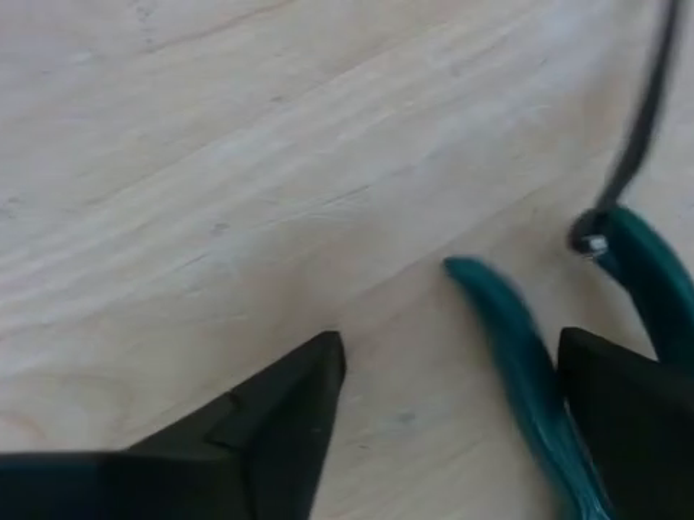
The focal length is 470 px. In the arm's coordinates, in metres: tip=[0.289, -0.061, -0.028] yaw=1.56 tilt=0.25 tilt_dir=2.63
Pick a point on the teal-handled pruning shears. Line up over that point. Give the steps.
Teal-handled pruning shears: at (541, 377)
Going straight down, the gripper lands at: (443, 346)
Gap right in the image ≈ 0.015 m
Gap up in the image ≈ -0.001 m
Image right, in the arm's axes = (cos(yaw), sin(yaw)) = (cos(1.56), sin(1.56)) = (0.011, 1.000)
Image up, in the arm's axes = (-sin(yaw), cos(yaw)) = (-1.000, 0.011)
Move = gap right × image right + gap up × image up = 0.015 × (0.011, 1.000) + (-0.001) × (-1.000, 0.011) = (0.001, 0.015) m
Target = tip + move = (0.289, -0.061) + (0.001, 0.015) = (0.290, -0.046) m
Distance to move = √(0.001² + 0.015²) = 0.015 m
Lined up before moving (within 0.02 m)? 0.015 < 0.02, so yes
